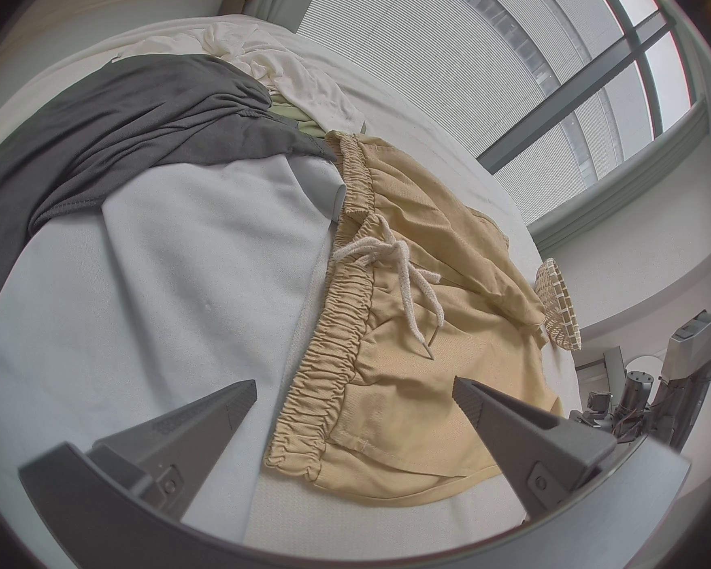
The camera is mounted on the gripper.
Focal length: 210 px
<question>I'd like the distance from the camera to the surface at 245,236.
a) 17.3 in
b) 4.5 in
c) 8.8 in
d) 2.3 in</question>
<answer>b)</answer>
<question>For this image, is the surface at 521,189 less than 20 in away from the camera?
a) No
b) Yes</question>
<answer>a)</answer>
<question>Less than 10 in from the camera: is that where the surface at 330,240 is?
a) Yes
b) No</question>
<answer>a)</answer>
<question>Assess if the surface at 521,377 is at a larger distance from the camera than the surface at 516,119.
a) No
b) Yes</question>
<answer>a)</answer>
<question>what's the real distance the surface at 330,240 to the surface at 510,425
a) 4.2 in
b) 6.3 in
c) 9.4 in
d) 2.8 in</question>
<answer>b)</answer>
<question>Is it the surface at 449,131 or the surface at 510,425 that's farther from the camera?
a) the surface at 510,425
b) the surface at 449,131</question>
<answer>b)</answer>
